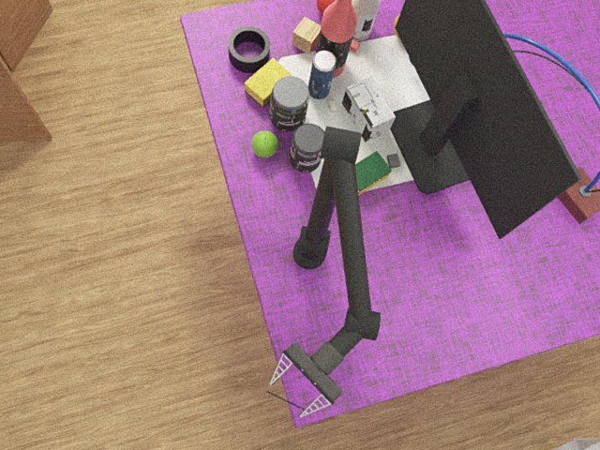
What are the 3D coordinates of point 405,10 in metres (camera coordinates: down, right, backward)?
(-0.476, 0.234, -1.440)

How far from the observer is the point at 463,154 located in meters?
1.405

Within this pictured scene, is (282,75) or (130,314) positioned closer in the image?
(282,75)

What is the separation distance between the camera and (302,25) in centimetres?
154.7

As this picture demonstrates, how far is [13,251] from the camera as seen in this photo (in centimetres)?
201.9

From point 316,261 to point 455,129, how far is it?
1.349 feet

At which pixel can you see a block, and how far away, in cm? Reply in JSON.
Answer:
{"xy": [306, 36], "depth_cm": 153.9}

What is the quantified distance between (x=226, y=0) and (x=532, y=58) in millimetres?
1197

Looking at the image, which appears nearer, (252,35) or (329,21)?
(329,21)

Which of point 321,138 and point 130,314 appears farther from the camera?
point 130,314

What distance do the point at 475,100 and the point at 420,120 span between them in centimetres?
27.2

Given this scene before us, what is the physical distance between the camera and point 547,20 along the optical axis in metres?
1.677

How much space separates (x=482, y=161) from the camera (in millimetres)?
1338

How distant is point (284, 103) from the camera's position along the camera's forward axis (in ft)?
4.611

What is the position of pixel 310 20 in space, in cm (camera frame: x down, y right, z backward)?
(-51.2, 2.7, -161.7)

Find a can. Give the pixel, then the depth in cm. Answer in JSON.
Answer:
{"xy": [307, 147], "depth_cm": 138.6}

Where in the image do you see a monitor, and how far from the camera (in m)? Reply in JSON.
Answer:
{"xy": [477, 114], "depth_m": 1.293}

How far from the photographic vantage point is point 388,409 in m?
1.972

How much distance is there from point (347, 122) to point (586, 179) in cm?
56.4

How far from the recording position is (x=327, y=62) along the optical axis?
1427 mm
